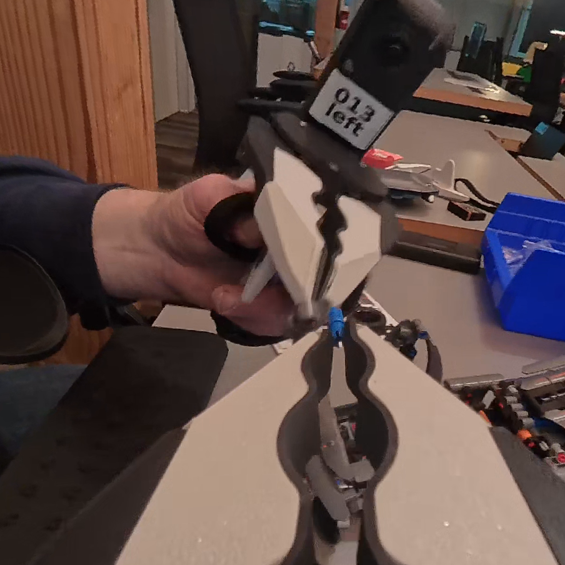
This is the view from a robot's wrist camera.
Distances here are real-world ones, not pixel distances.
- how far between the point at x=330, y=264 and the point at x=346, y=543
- 19.1 cm
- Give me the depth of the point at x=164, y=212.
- 34.4 cm
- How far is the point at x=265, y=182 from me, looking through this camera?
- 22.6 cm
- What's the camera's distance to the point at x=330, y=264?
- 20.1 cm
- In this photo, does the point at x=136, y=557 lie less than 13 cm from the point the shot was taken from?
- yes
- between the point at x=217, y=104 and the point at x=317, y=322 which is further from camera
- the point at x=217, y=104
